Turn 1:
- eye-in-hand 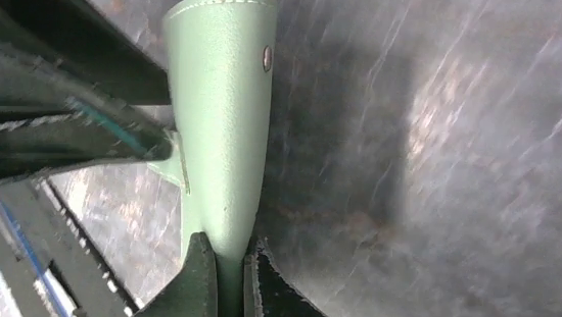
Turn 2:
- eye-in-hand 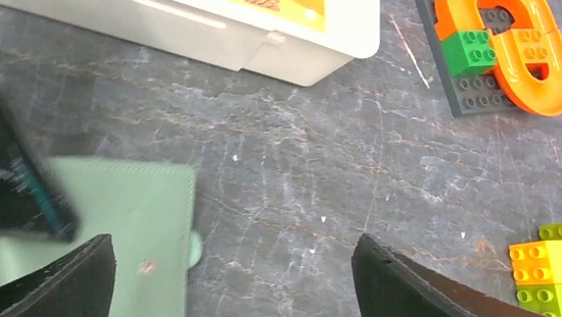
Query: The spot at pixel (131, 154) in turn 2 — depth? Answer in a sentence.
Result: The camera is separated from the spot at pixel (131, 154) in turn 2 by 25.5 centimeters.
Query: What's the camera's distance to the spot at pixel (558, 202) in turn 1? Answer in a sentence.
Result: The camera is separated from the spot at pixel (558, 202) in turn 1 by 12.1 centimeters.
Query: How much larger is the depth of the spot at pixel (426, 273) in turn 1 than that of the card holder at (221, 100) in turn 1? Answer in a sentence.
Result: Taking the card holder at (221, 100) in turn 1 as the reference, the spot at pixel (426, 273) in turn 1 is farther away by 2.4 centimeters.
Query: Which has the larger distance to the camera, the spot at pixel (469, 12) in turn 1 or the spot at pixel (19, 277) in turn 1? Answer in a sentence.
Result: Of the spot at pixel (469, 12) in turn 1 and the spot at pixel (19, 277) in turn 1, the one with the larger depth is the spot at pixel (19, 277) in turn 1.
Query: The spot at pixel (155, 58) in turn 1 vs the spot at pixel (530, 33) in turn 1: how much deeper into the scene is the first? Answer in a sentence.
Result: Relative to the camera, the spot at pixel (155, 58) in turn 1 is deeper than the spot at pixel (530, 33) in turn 1 by 10.0 centimeters.
